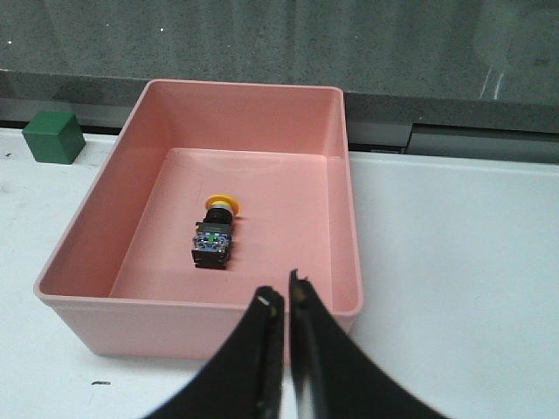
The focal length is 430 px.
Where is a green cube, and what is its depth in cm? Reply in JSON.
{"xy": [53, 137], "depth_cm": 53.9}
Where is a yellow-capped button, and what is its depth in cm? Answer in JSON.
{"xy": [214, 234], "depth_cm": 43.9}
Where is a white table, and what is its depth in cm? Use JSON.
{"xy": [454, 253], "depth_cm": 47.3}
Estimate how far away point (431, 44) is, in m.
0.65
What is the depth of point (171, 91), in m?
0.54
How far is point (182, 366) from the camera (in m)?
0.38
